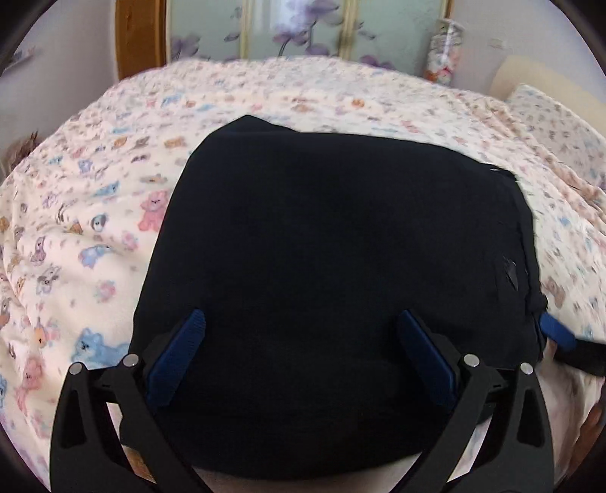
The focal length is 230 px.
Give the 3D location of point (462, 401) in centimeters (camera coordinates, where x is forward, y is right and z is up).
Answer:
(4.3, 4.5, -4.3)

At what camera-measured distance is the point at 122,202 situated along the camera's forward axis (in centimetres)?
16.3

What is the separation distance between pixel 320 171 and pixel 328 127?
197 millimetres

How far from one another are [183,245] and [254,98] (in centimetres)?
37.4

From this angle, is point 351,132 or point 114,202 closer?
point 114,202

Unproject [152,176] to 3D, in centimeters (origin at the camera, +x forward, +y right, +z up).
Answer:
(20.0, -15.8, 7.6)

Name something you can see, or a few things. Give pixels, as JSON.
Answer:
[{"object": "wardrobe", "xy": [303, 34]}, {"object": "bed", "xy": [94, 212]}, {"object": "wooden door", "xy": [139, 38]}]

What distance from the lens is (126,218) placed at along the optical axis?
0.153 metres

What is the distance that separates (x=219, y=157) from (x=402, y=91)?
0.791 meters

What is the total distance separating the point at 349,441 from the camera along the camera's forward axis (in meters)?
0.073

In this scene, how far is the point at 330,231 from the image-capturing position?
12.4 centimetres

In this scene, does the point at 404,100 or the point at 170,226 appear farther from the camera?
the point at 404,100

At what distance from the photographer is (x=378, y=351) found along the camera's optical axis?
9.9 cm

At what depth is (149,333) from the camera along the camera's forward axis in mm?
92

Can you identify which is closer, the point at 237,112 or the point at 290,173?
the point at 290,173

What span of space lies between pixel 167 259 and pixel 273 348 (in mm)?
76

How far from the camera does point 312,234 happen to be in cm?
12.3

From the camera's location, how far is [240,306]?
0.347 ft
